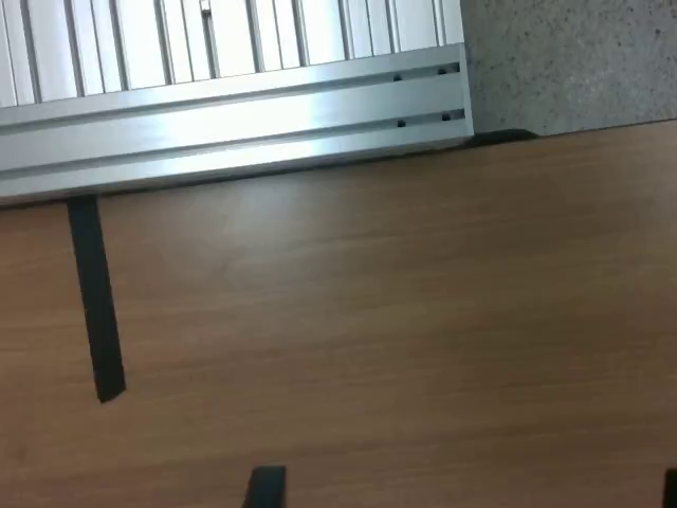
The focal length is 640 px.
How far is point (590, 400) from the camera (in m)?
0.49
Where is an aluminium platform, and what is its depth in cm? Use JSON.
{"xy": [233, 107], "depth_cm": 46.0}
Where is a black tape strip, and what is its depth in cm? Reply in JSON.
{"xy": [95, 296], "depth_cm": 50.6}
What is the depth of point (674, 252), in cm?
48.4
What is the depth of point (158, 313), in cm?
50.4
